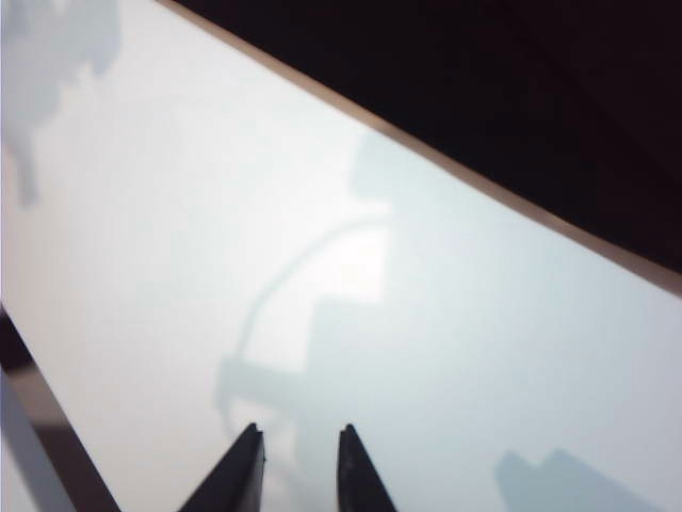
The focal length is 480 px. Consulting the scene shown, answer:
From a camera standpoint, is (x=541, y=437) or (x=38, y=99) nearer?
(x=541, y=437)

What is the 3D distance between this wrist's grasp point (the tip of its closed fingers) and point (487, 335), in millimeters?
88

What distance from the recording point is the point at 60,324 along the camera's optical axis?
272 millimetres

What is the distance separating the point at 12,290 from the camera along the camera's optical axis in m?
0.30

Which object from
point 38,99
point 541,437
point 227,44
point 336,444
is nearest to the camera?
point 541,437

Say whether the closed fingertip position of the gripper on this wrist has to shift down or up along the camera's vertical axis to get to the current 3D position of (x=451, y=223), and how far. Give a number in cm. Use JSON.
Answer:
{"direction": "up", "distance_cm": 4.8}

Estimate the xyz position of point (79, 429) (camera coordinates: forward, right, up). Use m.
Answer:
(0.250, -0.137, -0.090)

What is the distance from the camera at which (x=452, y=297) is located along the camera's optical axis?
0.559 feet

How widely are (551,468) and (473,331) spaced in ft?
0.15

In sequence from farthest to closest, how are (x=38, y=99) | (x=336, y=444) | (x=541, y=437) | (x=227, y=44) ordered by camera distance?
(x=38, y=99)
(x=227, y=44)
(x=336, y=444)
(x=541, y=437)

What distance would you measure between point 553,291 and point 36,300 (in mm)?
281

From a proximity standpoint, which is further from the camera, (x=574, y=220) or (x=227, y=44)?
(x=227, y=44)

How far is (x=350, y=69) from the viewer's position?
0.21 m

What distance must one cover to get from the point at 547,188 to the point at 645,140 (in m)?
0.03

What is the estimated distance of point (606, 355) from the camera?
0.14 metres

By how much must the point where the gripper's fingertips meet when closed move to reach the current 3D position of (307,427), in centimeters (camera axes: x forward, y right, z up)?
(9.2, -0.6, -3.0)

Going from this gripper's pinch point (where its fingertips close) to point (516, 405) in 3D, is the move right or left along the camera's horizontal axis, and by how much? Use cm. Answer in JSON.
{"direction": "right", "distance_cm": 6.2}

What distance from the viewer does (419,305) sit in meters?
0.18

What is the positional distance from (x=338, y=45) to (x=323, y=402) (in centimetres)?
15.1

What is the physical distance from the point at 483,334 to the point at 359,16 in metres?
0.14

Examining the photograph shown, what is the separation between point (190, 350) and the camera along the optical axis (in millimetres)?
224

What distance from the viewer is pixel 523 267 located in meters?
0.16

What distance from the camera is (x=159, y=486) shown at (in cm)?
21.8

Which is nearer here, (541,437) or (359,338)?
(541,437)

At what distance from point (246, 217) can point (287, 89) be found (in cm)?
6.2

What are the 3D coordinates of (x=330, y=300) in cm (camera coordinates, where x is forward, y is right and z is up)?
(19.4, -0.7, -1.8)

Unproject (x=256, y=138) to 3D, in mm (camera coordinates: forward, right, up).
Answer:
(228, -43, 55)
